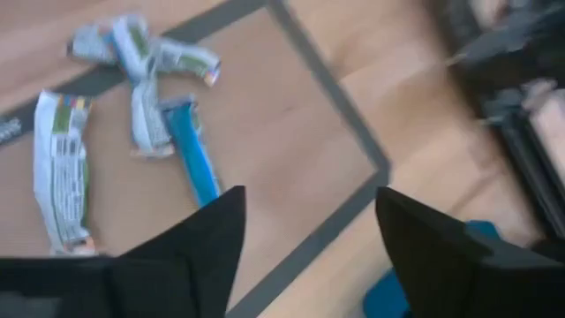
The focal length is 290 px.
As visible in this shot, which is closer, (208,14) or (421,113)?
(208,14)

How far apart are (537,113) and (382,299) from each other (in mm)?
412

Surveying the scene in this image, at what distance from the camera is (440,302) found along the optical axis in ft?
0.22

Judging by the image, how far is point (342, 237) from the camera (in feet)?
1.13

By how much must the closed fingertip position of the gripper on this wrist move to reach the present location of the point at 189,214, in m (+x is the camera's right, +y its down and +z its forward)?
(-0.104, 0.040, 0.177)

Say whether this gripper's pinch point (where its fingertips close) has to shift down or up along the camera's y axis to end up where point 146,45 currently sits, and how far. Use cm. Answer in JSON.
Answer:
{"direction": "up", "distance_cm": 11.8}

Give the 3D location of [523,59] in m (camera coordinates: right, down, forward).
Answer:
(0.315, -0.126, 0.368)

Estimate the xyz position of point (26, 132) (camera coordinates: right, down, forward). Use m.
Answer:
(-0.224, -0.021, 0.246)

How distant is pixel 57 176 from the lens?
0.755 feet

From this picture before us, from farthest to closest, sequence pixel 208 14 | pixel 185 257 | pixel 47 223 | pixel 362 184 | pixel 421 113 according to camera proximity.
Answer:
1. pixel 421 113
2. pixel 362 184
3. pixel 208 14
4. pixel 47 223
5. pixel 185 257

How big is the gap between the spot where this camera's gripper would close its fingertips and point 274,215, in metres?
0.21

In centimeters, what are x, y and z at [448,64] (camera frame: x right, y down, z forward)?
(25.3, -13.9, 43.0)

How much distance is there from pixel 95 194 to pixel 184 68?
0.14 m

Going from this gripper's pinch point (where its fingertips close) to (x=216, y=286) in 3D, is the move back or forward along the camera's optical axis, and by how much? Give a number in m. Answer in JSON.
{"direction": "back", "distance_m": 0.032}

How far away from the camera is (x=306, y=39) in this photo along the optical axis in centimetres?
35.1

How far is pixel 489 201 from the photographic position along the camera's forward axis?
17.02 inches

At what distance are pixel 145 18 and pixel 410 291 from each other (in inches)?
12.87

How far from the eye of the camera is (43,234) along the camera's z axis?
0.24 metres

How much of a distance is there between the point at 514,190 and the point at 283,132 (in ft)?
1.31

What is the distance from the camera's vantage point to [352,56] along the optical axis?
1.220 ft

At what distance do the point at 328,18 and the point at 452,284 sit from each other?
1.199ft

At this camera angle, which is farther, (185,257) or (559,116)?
(559,116)

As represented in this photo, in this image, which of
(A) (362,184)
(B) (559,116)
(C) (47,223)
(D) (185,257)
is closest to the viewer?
(D) (185,257)

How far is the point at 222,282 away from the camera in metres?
0.08

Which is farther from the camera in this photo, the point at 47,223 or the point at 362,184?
the point at 362,184

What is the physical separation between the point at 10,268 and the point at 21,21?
0.33m

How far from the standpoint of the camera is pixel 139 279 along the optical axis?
4.4 cm
